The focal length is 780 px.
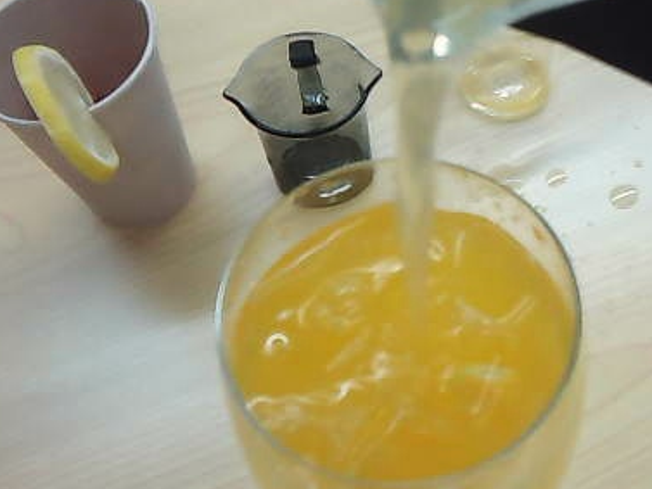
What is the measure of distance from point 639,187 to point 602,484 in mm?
149

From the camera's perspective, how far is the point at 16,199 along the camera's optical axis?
1.364 ft

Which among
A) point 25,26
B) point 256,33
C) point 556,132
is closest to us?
point 25,26

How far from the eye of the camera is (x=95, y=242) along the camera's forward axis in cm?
39.7

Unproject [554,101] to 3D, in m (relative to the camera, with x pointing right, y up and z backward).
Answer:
(0.119, 0.076, -0.405)

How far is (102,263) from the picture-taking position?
1.281 ft

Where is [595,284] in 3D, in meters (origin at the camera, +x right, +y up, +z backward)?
(0.124, -0.018, -0.349)

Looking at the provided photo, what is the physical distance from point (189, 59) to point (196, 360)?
0.179 m

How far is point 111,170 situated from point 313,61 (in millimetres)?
117

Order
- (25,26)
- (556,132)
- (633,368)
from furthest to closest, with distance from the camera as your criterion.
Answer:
(556,132)
(25,26)
(633,368)

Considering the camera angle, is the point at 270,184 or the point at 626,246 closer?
the point at 626,246

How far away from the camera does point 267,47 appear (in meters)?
0.363

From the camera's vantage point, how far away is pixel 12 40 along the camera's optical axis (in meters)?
0.353

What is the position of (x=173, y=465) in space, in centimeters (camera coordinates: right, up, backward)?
(-6.3, -9.3, -33.5)

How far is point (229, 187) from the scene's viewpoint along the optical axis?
1.323 ft

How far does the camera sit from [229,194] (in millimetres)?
401

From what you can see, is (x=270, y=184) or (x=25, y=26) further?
(x=270, y=184)

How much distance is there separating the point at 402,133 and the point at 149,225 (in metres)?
0.132

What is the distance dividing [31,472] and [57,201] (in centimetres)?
13.6

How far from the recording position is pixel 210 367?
0.355m

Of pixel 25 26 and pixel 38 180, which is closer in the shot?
pixel 25 26

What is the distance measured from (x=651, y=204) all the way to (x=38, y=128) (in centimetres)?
26.9

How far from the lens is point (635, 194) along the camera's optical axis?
370 mm
